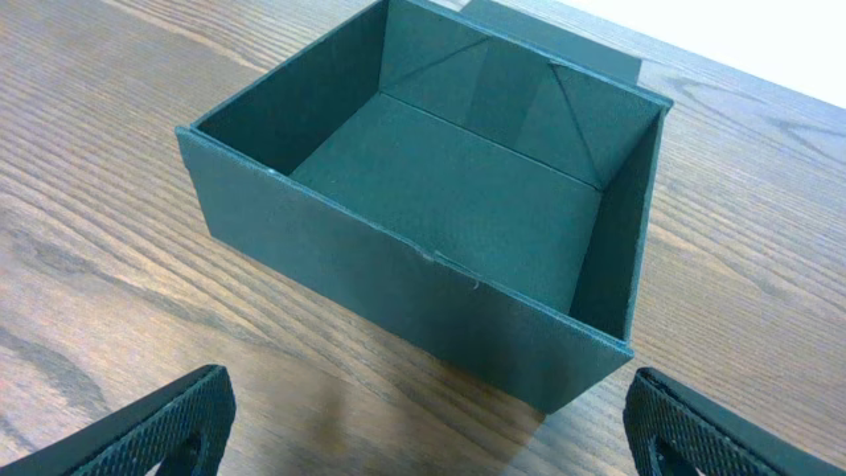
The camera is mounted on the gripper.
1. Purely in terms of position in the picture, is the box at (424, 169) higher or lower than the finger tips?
Higher
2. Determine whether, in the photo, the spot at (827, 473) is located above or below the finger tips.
Below
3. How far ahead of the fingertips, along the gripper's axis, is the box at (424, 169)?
0.223 m
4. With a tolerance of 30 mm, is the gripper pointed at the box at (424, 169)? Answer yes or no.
Yes
